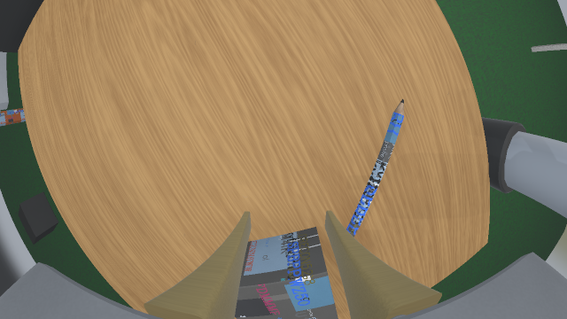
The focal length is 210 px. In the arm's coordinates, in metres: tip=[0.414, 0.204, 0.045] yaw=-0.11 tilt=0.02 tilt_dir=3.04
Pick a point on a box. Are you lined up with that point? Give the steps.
Box: pixel (285, 279)
Going straight down, the gripper lands at: (287, 177)
Error right in the image ≈ -0.001 m
Error up in the image ≈ -0.053 m
Image right, in the arm's axes = (cos(yaw), sin(yaw)) = (cos(-0.11), sin(-0.11)) = (0.994, -0.110)
Image up, in the arm's axes = (-sin(yaw), cos(yaw)) = (0.110, 0.994)
Move = error right × image right + error up × image up = -0.001 × (0.994, -0.110) + (-0.053) × (0.110, 0.994) = (-0.007, -0.053) m
New position = tip + move = (0.414, 0.204) + (-0.007, -0.053) = (0.407, 0.151) m
Length of the move = √((-0.007)² + (-0.053)²) = 0.053 m
Lined up (within 0.02 m)? 0.053 ≥ 0.02, so no
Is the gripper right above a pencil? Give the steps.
Pencil: pixel (377, 169)
Going straight down, the gripper lands at: (287, 177)
Error right in the image ≈ 0.073 m
Error up in the image ≈ 0.008 m
Image right, in the arm's axes = (cos(yaw), sin(yaw)) = (cos(-0.11), sin(-0.11)) = (0.994, -0.110)
Image up, in the arm's axes = (-sin(yaw), cos(yaw)) = (0.110, 0.994)
Move = error right × image right + error up × image up = 0.073 × (0.994, -0.110) + 0.008 × (0.110, 0.994) = (0.073, 0.000) m
New position = tip + move = (0.414, 0.204) + (0.073, 0.000) = (0.487, 0.204) m
Length of the move = √(0.073² + 0.000²) = 0.073 m
Lined up (within 0.02 m)? 0.073 ≥ 0.02, so no
